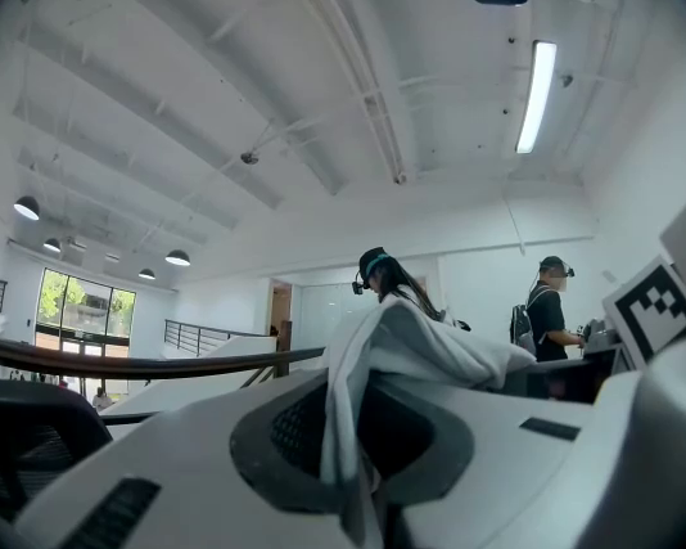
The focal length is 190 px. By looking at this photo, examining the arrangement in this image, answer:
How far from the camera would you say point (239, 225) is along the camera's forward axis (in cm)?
463.3

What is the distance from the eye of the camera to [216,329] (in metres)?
4.531

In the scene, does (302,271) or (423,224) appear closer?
(423,224)

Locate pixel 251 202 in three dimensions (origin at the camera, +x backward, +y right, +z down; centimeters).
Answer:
(-396.7, -208.6, -162.8)

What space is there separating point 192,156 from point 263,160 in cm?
133.5

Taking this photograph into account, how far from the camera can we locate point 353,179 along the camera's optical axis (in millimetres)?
3268

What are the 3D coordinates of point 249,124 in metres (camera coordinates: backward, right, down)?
(-2.197, -1.356, -2.182)

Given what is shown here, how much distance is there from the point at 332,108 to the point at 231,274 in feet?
13.648

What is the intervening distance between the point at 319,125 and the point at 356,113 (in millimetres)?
538

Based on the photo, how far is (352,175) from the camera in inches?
125.29

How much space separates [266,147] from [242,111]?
69.0 cm

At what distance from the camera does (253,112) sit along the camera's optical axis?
1.940 m

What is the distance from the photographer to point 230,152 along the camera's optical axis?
2.663 meters

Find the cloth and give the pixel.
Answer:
(422,351)

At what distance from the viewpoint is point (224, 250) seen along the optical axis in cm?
475.0

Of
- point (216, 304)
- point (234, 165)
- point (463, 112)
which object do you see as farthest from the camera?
point (216, 304)

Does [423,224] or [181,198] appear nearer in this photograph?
[423,224]

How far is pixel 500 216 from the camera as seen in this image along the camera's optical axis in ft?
7.207
